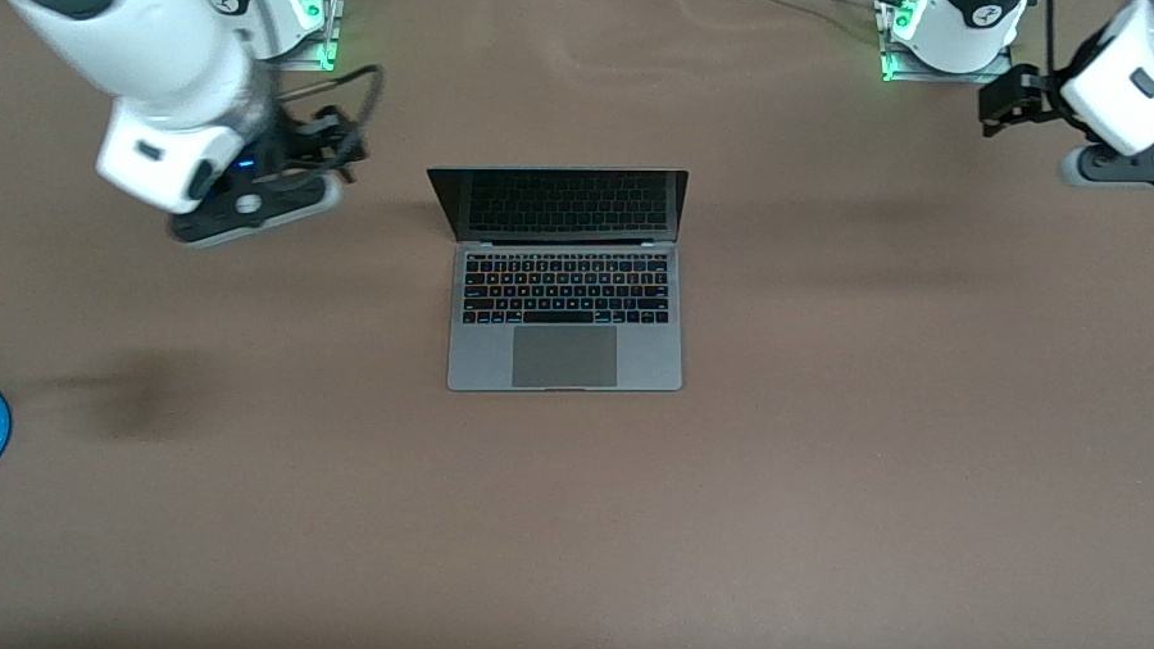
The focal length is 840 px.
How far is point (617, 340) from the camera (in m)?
1.10
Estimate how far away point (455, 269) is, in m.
1.14
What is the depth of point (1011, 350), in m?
1.11
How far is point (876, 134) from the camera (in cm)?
121.2
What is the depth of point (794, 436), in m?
1.07
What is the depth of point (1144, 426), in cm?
107.7
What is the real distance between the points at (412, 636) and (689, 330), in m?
0.52
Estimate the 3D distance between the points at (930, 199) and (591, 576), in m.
0.70
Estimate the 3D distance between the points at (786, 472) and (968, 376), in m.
0.28
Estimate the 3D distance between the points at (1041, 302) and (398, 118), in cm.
93.9
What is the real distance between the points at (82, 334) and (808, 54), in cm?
110.2
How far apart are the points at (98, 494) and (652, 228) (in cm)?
79.0
